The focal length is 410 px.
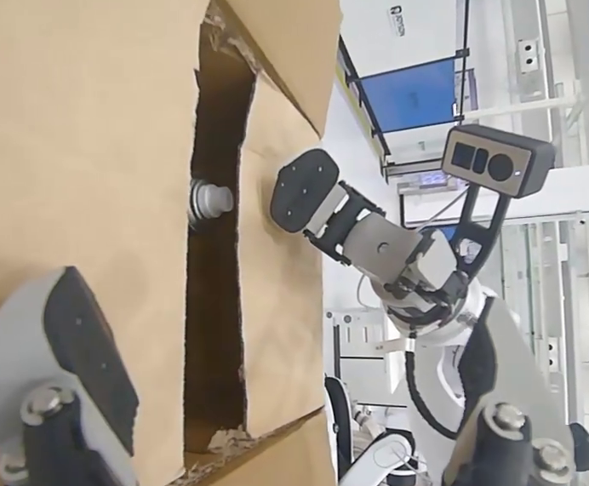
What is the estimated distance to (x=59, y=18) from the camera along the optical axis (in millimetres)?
121

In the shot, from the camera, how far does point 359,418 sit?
251.3 cm

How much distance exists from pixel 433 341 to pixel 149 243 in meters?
0.249

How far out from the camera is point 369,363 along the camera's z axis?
2990 mm

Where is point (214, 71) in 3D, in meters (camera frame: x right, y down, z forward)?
(-0.050, -0.106, 0.261)

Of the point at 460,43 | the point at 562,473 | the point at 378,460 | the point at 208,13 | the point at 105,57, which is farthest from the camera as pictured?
the point at 460,43

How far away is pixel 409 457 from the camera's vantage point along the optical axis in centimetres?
175.1

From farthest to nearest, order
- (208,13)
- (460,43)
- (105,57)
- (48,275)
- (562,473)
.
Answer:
(460,43)
(208,13)
(105,57)
(48,275)
(562,473)

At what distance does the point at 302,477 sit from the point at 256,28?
27.9cm

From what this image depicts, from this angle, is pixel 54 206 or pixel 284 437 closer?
pixel 54 206

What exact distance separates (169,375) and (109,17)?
0.131m

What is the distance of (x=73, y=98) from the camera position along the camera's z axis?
0.411 ft

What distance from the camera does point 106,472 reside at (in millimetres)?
67

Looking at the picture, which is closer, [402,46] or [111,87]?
[111,87]

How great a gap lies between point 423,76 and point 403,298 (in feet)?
14.001

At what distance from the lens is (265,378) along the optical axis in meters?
0.252

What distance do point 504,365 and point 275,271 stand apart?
19.8 cm

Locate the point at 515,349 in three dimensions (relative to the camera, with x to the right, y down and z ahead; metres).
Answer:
(0.056, 0.027, 0.102)

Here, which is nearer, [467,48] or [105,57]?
[105,57]

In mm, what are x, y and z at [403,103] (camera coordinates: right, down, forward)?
(1168, -1498, 4558)

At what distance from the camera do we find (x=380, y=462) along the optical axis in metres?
1.799

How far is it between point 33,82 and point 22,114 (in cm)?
1.0

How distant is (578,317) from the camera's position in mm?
5751
